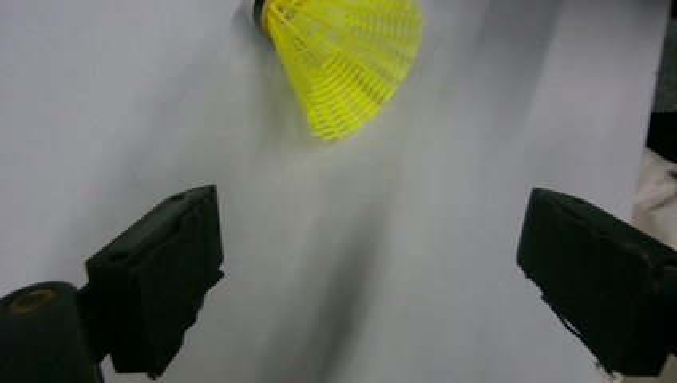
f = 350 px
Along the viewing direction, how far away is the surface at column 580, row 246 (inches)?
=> Depth: 2.9 in.
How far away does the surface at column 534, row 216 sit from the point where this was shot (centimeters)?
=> It's roughly 8.9 cm from the lens.
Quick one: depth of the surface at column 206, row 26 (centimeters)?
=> Looks like 17.2 cm.
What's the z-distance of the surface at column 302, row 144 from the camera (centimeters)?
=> Approximately 16.7 cm.
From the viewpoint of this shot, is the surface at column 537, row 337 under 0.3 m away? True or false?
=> true
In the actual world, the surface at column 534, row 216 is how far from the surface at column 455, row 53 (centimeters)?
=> Roughly 12.6 cm.
